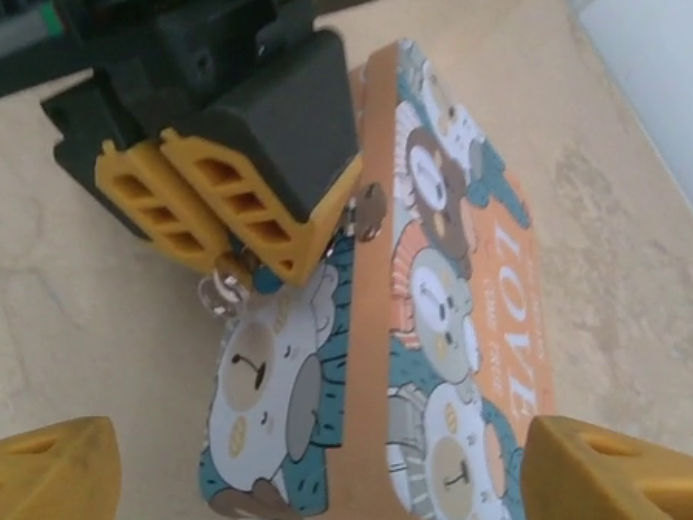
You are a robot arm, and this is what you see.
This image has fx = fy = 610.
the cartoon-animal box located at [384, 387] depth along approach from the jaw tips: 0.06 meters
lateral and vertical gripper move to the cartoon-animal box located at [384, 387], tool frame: right 0.02 meters and down 0.04 meters
